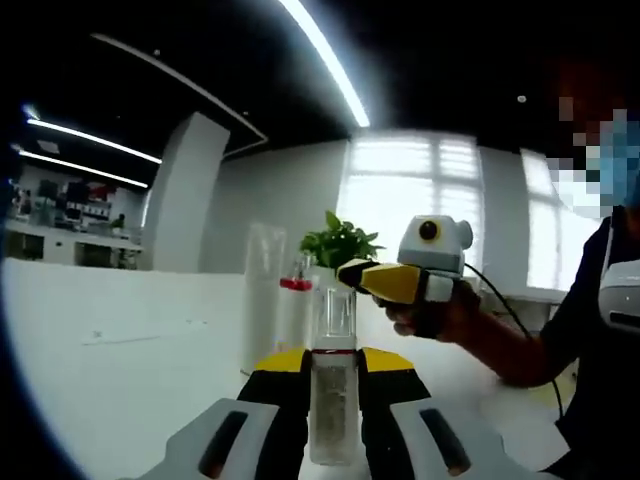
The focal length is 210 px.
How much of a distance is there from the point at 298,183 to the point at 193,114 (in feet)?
6.025

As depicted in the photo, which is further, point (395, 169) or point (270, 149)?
point (270, 149)

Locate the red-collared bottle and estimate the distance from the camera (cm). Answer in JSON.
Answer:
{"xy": [295, 310], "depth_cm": 26.8}

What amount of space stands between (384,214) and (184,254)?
2501mm

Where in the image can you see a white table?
[110,350]

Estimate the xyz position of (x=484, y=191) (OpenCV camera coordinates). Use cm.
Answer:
(178.2, -70.2, 190.1)

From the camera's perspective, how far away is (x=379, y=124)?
99.01 inches

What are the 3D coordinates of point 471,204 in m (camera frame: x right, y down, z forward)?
(1.630, -0.551, 2.010)

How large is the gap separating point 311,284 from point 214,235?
146.05 inches

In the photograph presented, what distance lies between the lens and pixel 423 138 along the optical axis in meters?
2.276

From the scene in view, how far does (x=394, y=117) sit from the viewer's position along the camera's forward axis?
2335 mm

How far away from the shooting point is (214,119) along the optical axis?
2204 mm

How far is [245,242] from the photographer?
3062mm

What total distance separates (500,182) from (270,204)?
3114 mm

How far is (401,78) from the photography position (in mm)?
1622

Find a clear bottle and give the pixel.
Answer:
(332, 405)

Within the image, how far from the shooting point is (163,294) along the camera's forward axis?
0.441 meters

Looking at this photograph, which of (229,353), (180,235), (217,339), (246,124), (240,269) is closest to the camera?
(229,353)

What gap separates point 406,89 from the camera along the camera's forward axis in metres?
1.780

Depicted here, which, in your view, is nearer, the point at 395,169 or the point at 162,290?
the point at 162,290
